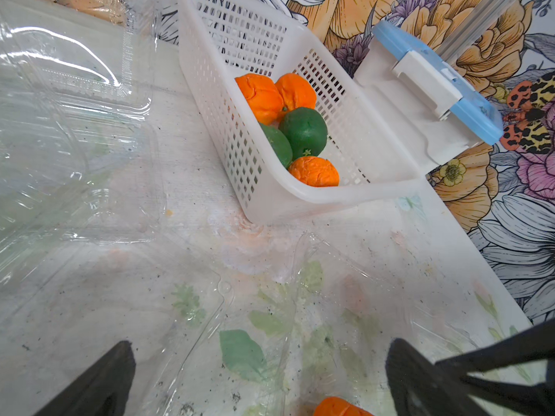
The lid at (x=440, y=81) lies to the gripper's right.
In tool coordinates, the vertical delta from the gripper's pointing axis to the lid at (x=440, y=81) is 7 cm up.
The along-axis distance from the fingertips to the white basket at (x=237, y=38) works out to 40 cm.
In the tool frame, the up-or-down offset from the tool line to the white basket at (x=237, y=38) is 13 cm up.
